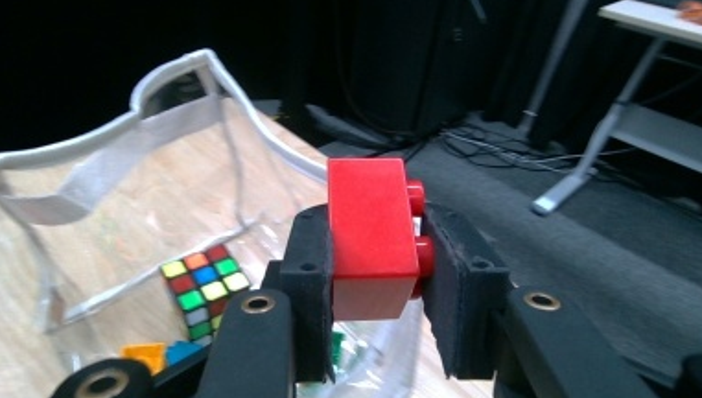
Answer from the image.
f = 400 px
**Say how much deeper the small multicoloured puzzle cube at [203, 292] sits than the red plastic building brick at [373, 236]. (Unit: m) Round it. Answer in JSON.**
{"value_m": 0.2}

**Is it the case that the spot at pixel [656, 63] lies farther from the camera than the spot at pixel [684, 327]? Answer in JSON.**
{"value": true}

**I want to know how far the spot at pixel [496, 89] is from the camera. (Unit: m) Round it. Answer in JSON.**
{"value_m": 2.1}

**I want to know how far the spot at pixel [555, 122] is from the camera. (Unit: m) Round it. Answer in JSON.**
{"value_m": 1.9}

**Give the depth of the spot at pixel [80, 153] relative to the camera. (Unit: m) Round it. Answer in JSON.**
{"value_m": 0.2}

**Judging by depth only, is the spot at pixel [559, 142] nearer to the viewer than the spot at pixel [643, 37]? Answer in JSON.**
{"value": false}

